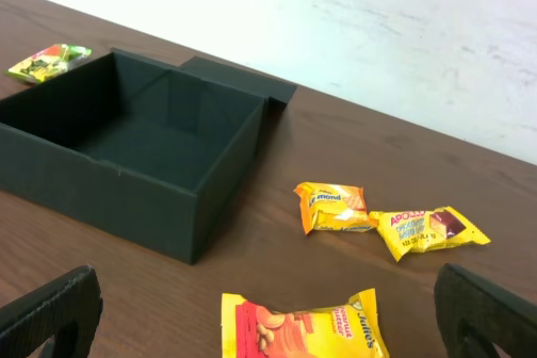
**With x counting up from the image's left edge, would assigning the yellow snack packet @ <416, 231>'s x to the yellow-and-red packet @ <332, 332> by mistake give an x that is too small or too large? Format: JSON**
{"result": "too large"}

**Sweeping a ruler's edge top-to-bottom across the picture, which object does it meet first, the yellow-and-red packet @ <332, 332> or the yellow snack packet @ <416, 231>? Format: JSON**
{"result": "the yellow snack packet"}

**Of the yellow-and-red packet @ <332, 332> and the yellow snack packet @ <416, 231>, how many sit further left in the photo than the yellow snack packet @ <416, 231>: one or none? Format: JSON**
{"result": "one"}

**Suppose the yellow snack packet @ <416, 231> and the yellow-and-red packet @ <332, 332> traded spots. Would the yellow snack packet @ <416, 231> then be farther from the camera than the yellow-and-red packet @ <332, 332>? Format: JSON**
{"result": "no"}

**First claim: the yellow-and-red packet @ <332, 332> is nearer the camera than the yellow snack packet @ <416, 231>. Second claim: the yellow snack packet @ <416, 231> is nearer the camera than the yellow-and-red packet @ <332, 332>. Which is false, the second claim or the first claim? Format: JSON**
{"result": "the second claim"}

